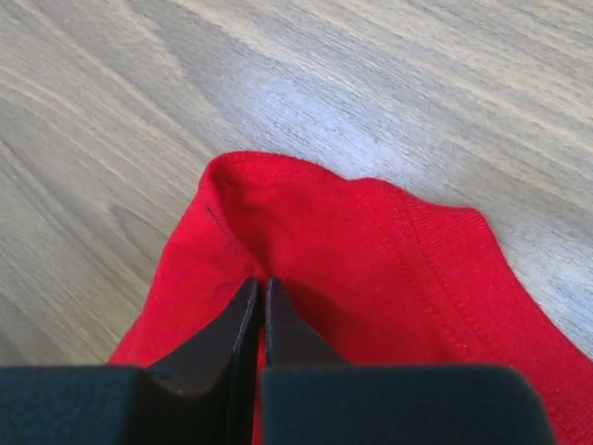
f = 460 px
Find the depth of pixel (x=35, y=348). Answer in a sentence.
It's roughly 19.4 cm from the lens.
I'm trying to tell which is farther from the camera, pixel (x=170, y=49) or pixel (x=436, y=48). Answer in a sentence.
It's pixel (x=170, y=49).
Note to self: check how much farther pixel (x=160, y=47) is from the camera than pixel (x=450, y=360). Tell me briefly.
Just about 3.5 cm.
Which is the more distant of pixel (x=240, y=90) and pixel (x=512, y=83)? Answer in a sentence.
Pixel (x=240, y=90) is further.
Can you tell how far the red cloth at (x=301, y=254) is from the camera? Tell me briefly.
Roughly 15.0 cm from the viewpoint.
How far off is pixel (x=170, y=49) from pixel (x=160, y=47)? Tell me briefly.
Just about 0.5 cm.
